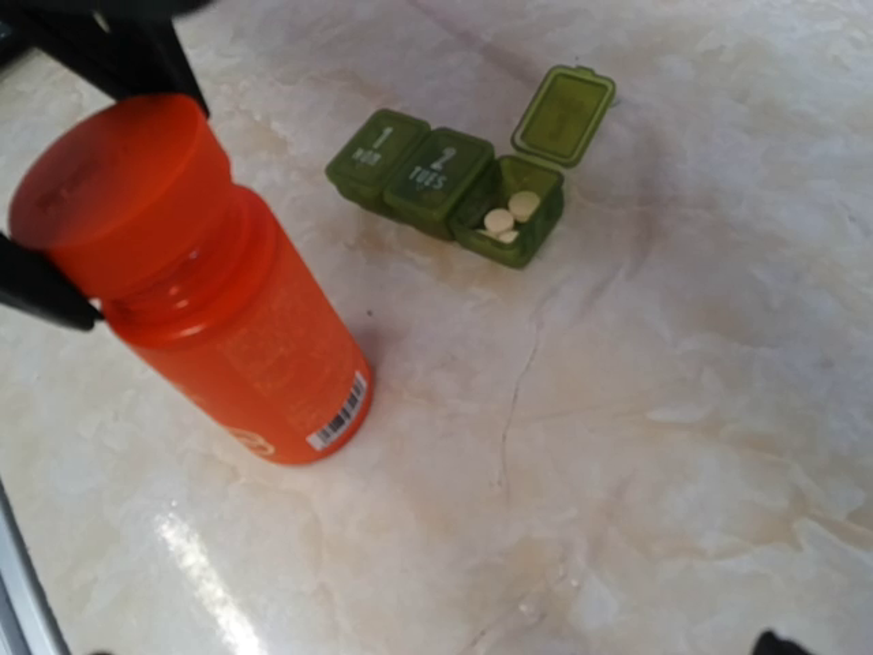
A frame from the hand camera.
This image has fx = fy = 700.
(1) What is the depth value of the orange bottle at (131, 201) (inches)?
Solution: 5.3
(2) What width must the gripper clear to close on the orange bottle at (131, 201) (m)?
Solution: 0.049
